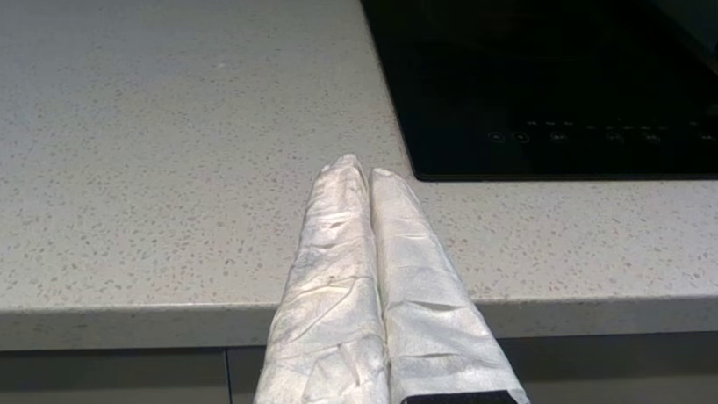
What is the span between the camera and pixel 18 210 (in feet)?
1.102

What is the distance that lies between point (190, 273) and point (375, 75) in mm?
259

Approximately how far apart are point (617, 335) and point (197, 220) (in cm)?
28.3

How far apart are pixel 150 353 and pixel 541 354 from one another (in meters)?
0.252

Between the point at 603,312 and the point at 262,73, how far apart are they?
1.035 ft

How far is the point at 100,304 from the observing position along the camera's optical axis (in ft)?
0.964

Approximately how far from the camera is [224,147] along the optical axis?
402mm

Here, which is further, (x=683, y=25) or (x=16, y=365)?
(x=683, y=25)

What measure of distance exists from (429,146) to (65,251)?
255 millimetres

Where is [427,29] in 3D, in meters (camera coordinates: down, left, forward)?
(-0.169, -0.065, 0.565)

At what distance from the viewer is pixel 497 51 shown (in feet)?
1.778

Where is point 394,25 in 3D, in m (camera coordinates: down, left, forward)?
(-0.174, -0.034, 0.566)

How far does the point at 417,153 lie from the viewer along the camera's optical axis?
1.361 ft

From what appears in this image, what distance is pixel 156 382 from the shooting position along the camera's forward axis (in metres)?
0.349

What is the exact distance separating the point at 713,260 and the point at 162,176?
35.7 centimetres

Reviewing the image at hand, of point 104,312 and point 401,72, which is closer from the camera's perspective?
point 104,312

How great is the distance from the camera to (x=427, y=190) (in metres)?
0.393

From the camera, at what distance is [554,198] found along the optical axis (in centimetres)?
40.1

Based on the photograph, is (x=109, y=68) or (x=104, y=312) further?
(x=109, y=68)

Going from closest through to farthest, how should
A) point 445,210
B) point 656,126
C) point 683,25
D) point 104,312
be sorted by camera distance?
point 104,312, point 445,210, point 656,126, point 683,25

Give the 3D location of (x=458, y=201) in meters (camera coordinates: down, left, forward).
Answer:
(-0.001, -0.066, 0.388)

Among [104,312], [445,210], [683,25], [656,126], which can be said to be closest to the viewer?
[104,312]

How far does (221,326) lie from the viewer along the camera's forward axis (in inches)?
12.27
